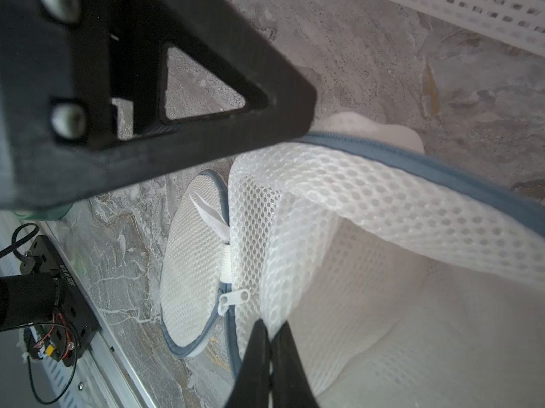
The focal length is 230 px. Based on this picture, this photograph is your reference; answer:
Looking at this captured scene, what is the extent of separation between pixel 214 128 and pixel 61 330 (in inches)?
16.83

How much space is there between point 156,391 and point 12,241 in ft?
1.184

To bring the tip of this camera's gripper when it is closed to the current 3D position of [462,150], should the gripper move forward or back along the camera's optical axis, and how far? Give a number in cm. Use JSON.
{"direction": "forward", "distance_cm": 9.8}

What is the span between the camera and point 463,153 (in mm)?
193

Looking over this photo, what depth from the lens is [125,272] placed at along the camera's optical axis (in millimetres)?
310

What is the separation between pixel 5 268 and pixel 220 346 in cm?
44.2

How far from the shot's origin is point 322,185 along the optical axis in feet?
0.266

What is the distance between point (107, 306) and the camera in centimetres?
31.4

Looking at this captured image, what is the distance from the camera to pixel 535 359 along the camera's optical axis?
162mm

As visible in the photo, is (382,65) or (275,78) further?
(382,65)

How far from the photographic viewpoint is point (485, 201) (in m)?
0.068

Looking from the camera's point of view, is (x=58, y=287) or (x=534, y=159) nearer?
(x=534, y=159)

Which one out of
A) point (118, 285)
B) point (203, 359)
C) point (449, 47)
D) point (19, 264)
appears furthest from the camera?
point (19, 264)

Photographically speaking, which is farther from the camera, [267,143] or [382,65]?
[382,65]

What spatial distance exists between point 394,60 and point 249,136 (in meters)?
0.231

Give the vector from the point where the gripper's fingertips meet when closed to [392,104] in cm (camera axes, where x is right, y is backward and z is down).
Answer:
(11.4, -12.2, -13.8)

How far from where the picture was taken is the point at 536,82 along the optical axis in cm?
18.1

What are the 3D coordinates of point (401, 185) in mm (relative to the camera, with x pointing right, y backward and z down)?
(42, -74, -6)

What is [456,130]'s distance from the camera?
19.7 cm

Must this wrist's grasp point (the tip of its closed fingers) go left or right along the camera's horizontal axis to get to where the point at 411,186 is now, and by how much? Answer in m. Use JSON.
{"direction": "right", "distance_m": 0.044}

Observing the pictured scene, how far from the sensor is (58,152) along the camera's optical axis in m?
0.046

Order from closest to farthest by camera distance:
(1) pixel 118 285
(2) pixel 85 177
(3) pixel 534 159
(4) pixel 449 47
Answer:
(2) pixel 85 177 < (3) pixel 534 159 < (4) pixel 449 47 < (1) pixel 118 285

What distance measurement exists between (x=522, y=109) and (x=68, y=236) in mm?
569

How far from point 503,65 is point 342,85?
5.13 inches

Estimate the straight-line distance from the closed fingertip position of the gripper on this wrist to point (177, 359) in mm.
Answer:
234

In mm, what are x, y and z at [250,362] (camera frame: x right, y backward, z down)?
(-7, -70, 45)

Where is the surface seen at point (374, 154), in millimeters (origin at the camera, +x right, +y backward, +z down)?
(34, -77, -16)
